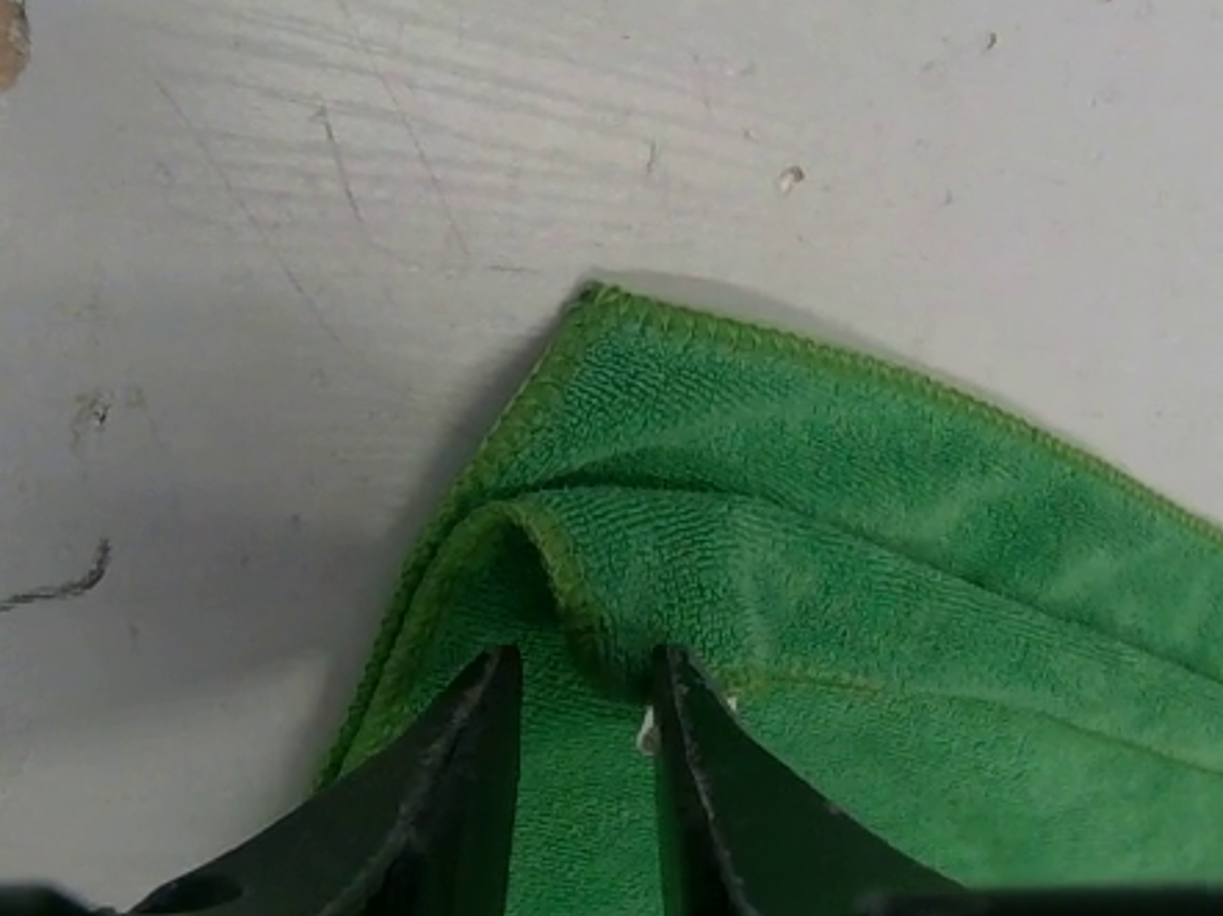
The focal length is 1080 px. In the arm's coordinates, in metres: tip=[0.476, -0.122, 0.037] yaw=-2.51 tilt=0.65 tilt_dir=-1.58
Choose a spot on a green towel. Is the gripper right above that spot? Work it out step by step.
Green towel: pixel (1022, 662)
Where the gripper would land: (559, 622)
Offset right in the picture: about 0.100 m
Offset up in the picture: about -0.032 m
Picture right, in the arm's axes = (cos(yaw), sin(yaw)) = (cos(-2.51), sin(-2.51)) = (-0.807, -0.590)
Picture up, in the arm's axes = (-sin(yaw), cos(yaw)) = (0.590, -0.807)
Move = offset right * picture right + offset up * picture up = 0.100 * (-0.807, -0.590) + (-0.032) * (0.590, -0.807) = (-0.100, -0.033) m
Target = tip + move = (0.476, -0.122) + (-0.100, -0.033) = (0.376, -0.155) m
Length of the move = sqrt((-0.100)^2 + (-0.033)^2) = 0.105 m
Lined up (within 0.02 m)? 0.105 >= 0.02, so no
